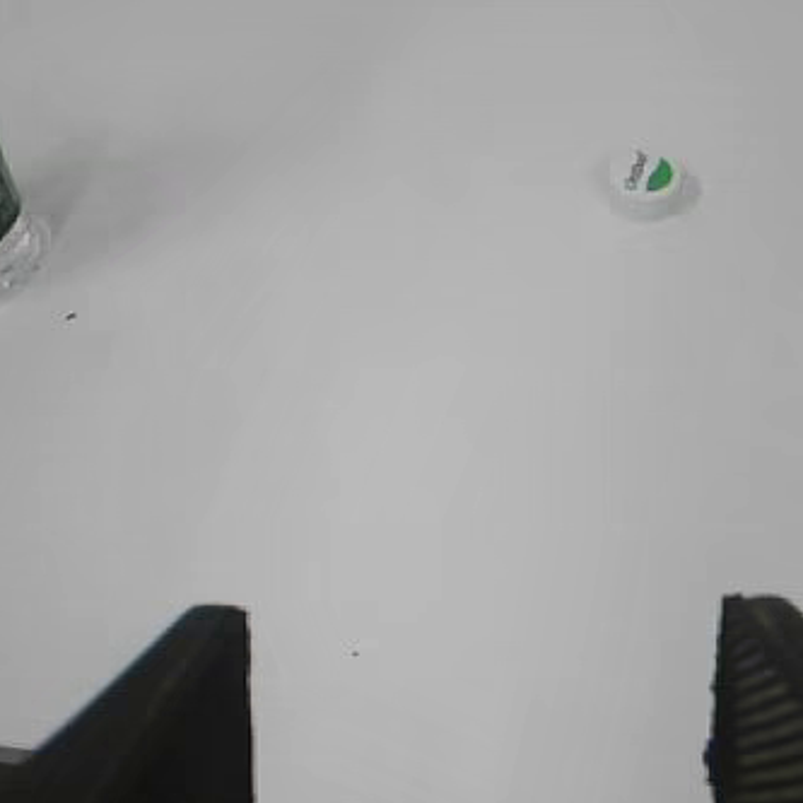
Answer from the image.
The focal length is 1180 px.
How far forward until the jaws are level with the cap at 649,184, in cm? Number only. 39.1
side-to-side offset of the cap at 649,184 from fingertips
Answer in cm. 7.4 to the right
